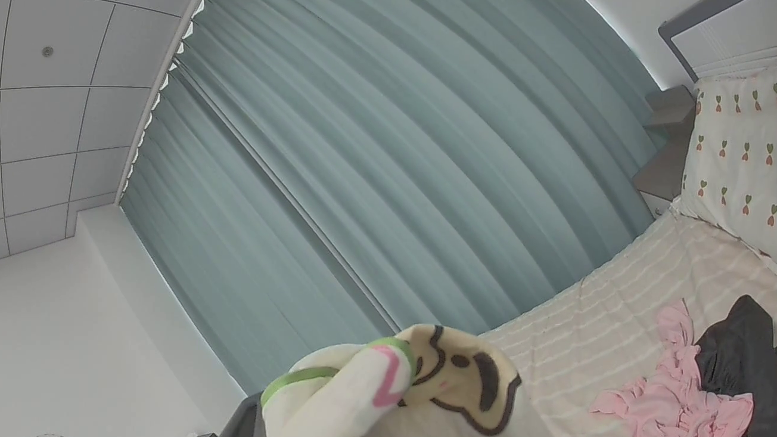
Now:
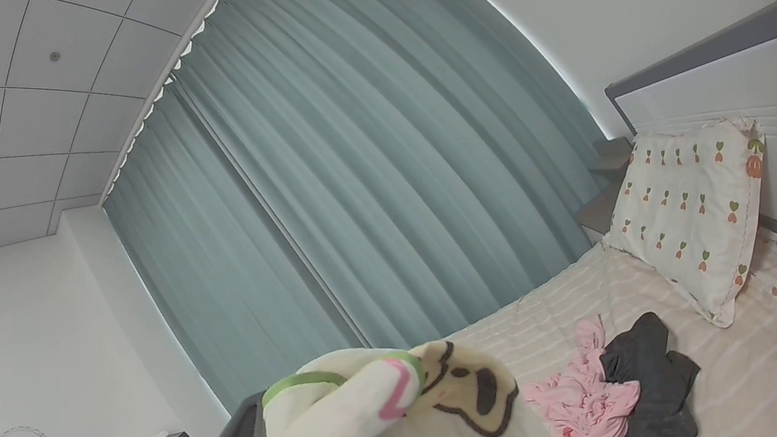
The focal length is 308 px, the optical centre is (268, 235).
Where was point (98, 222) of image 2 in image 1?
[116, 221]
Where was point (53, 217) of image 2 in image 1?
[69, 219]
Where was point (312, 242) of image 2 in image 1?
[339, 227]
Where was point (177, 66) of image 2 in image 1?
[180, 50]
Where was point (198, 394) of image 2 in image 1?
[227, 393]
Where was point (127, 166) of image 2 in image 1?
[139, 161]
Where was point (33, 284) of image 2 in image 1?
[53, 289]
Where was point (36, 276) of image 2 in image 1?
[55, 280]
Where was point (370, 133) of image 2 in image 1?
[395, 98]
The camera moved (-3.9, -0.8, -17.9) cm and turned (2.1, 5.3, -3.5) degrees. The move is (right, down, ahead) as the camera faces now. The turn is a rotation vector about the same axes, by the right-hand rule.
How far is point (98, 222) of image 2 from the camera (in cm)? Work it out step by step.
Same point in image 1: (116, 221)
Lens distortion: too large to triangulate
Depth by eye: about 299.9 cm
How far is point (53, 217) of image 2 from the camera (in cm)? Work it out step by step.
Same point in image 1: (69, 219)
Lens distortion: too large to triangulate
Depth by eye: about 276.5 cm
